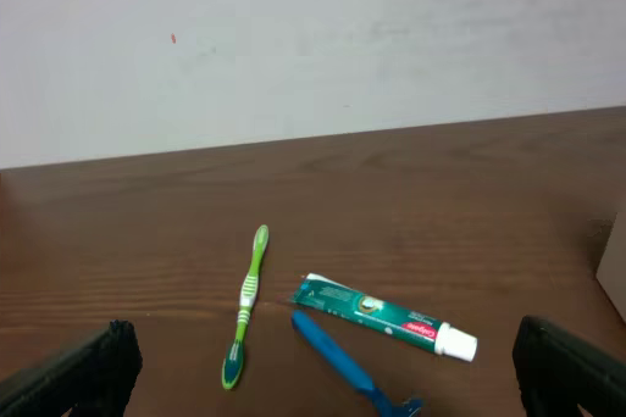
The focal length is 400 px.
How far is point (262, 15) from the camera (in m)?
0.515
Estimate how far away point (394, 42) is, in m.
0.536
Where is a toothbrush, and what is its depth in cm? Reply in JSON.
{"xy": [233, 360], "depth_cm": 27.5}
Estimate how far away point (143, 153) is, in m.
0.625
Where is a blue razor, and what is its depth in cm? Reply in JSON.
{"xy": [304, 324], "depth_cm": 29.2}
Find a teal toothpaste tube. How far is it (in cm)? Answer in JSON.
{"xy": [322, 294], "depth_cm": 31.6}
